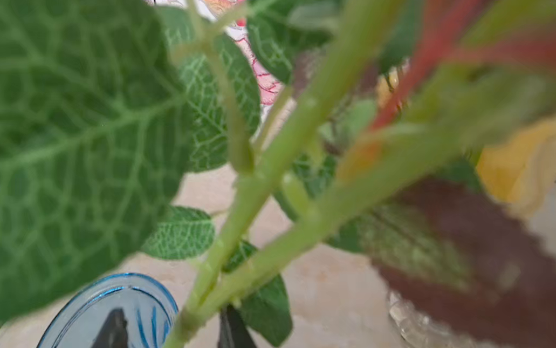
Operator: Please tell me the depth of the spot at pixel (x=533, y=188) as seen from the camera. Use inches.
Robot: Its depth is about 9 inches.
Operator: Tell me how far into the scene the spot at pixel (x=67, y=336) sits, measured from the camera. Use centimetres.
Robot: 22 centimetres, roughly.
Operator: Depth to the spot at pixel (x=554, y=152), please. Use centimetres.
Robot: 25 centimetres from the camera.
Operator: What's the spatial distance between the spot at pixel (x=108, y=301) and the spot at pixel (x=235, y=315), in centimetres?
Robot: 18 centimetres
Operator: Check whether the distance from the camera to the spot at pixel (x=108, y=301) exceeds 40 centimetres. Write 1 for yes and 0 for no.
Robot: 0
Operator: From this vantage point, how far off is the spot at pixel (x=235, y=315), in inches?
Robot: 4 inches, roughly.
